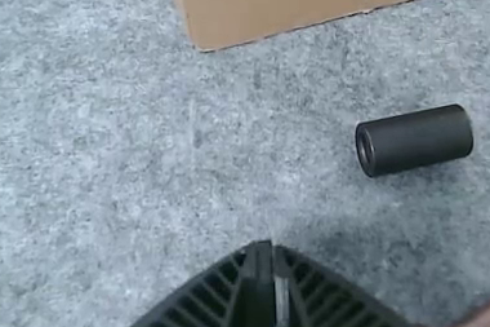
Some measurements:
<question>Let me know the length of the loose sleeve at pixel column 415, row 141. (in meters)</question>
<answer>about 0.037 m</answer>
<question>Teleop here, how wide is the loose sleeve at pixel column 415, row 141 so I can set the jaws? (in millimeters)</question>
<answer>about 18 mm</answer>
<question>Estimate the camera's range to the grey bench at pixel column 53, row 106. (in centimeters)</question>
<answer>about 19.9 cm</answer>
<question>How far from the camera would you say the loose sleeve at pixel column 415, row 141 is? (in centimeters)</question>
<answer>about 18.2 cm</answer>
